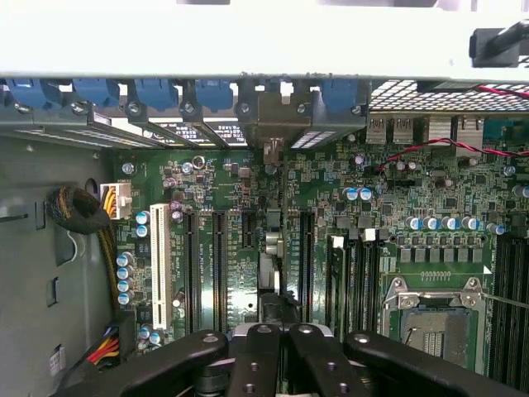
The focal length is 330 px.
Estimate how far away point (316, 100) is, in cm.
11.8
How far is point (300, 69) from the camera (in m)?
0.08
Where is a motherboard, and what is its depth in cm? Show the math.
Location: (386, 250)
Opposite edges: (116, 236), (507, 261)
Span in the image = √((507 − 116)² + (261 − 236)²) = 392 px
True span ≈ 28.1 cm
Depth = focal length × true span / span in the image = 330 × 28.1 / 392 = 23.7 cm
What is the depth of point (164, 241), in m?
0.22
